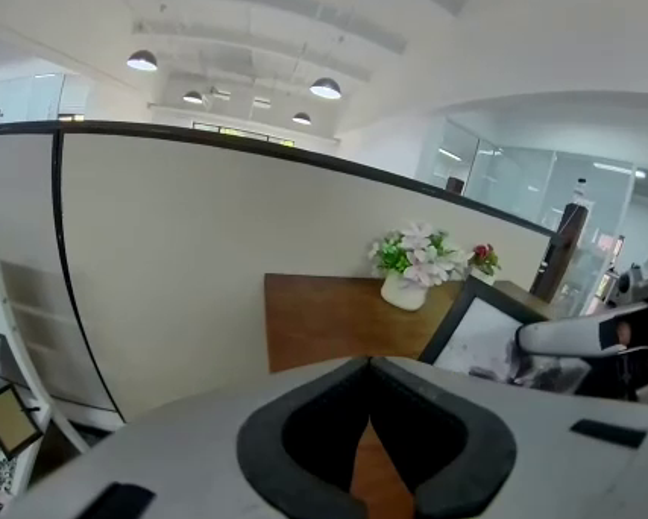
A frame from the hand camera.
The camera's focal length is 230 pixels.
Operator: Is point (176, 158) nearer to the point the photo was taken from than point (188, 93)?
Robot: Yes
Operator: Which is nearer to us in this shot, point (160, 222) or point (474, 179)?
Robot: point (160, 222)
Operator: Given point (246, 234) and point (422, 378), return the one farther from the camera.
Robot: point (246, 234)
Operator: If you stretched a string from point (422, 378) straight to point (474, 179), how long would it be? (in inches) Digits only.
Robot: 171.0
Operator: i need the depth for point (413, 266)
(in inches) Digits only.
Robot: 16.3
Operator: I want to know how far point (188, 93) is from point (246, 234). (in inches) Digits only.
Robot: 222.6
